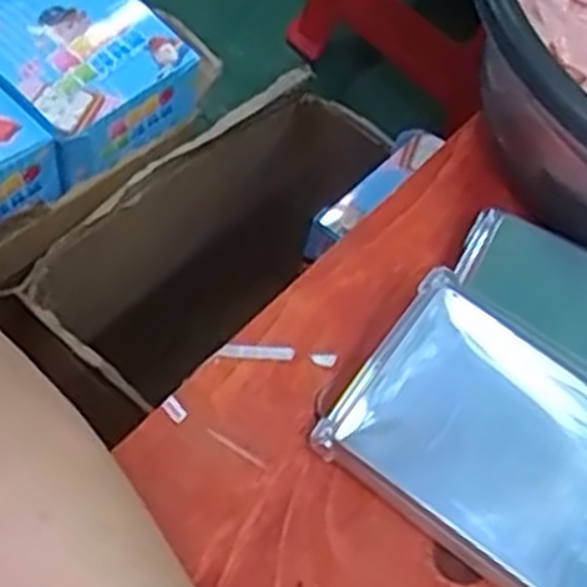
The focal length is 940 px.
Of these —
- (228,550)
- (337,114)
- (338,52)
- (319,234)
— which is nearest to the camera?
(228,550)

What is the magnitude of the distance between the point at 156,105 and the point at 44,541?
0.588 meters

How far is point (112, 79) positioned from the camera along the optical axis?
30.59 inches

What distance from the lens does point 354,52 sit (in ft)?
4.674

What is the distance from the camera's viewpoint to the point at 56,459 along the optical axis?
11.01 inches

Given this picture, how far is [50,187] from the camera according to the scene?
0.777 m

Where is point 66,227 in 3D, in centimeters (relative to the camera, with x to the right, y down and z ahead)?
(-18.9, -5.5, 77.7)

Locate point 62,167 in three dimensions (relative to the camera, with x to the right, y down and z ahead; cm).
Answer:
(-19.2, -10.5, 77.7)

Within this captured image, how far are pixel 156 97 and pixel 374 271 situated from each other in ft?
1.481

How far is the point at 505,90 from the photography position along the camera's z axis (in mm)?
399

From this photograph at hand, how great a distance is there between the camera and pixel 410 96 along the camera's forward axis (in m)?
1.378

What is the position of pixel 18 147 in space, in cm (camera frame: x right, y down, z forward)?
(-21.8, -11.5, 73.5)

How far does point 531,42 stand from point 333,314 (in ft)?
0.429

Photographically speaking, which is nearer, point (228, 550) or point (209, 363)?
point (228, 550)

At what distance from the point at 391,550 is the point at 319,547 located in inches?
1.02

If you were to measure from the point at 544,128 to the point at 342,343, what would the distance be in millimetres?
117

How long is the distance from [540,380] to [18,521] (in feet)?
0.609

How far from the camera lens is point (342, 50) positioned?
1438 mm

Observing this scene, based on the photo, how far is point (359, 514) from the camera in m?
0.342

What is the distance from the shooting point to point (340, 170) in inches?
36.15

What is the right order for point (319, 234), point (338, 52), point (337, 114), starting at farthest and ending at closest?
point (338, 52), point (337, 114), point (319, 234)

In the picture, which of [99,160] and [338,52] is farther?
[338,52]
